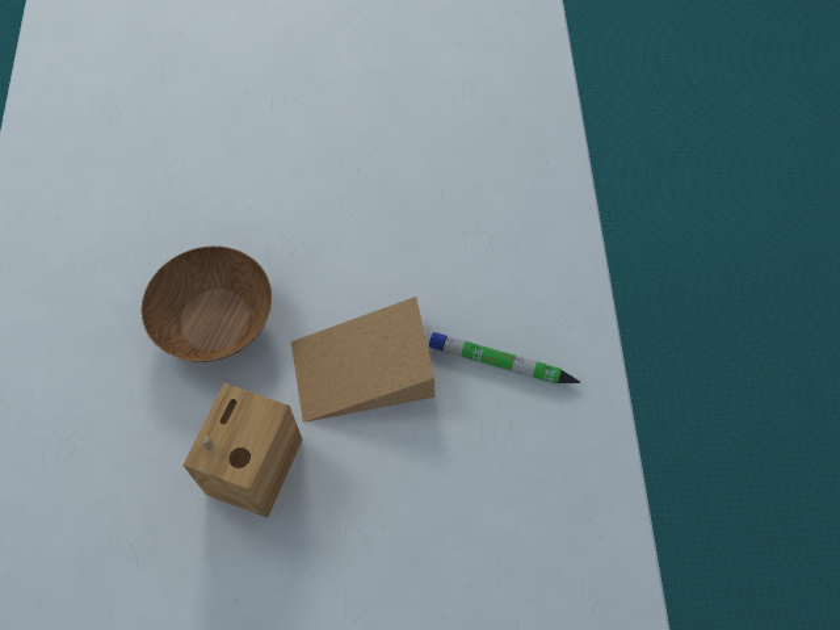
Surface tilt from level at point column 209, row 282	43°
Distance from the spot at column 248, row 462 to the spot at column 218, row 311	172 millimeters
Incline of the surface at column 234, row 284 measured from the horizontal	43°
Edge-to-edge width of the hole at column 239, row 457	16 millimeters
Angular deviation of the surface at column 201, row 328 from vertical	90°
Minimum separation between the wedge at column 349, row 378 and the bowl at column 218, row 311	32 millimeters
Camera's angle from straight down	27°
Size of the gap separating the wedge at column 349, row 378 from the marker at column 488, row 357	4 millimeters
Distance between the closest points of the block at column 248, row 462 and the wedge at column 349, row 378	14 millimeters
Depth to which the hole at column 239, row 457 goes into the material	14 millimeters
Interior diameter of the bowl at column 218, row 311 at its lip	107 millimeters
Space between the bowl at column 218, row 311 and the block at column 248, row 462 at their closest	40 millimeters
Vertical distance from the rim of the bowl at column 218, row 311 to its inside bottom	32 millimeters
